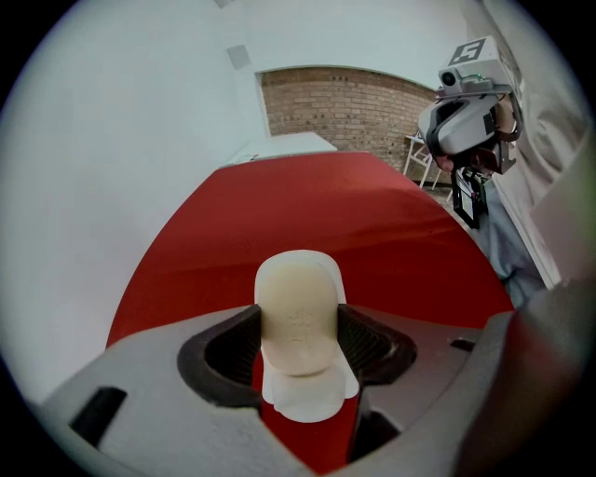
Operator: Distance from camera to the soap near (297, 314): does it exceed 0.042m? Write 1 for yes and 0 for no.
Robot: 1
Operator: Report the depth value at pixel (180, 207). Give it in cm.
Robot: 39.8cm
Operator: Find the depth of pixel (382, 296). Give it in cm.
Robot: 16.5cm
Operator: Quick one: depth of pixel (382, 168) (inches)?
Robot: 18.3in
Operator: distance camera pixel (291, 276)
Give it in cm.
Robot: 8.7cm
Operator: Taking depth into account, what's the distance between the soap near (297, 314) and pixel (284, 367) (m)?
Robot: 0.047m
